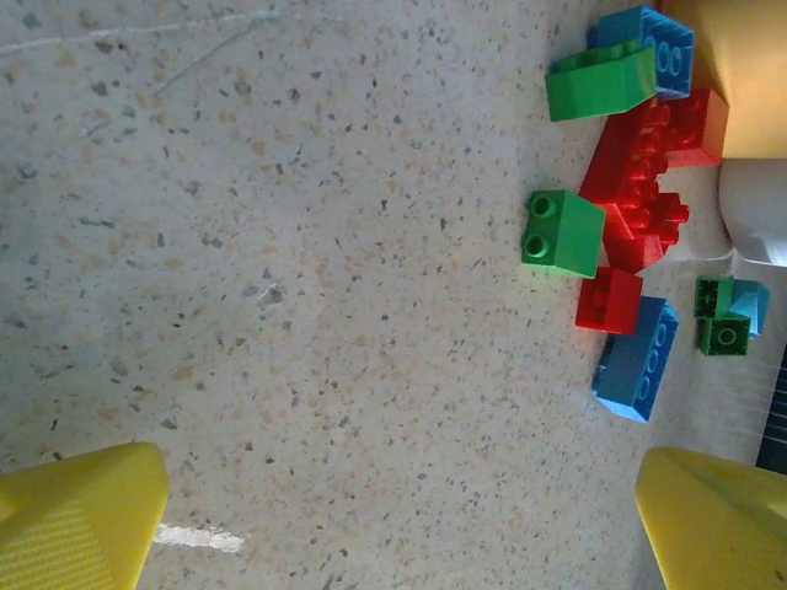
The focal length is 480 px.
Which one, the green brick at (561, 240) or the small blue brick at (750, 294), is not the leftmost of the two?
the small blue brick
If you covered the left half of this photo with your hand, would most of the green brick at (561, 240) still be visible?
yes
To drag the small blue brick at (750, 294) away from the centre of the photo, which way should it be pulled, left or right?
right
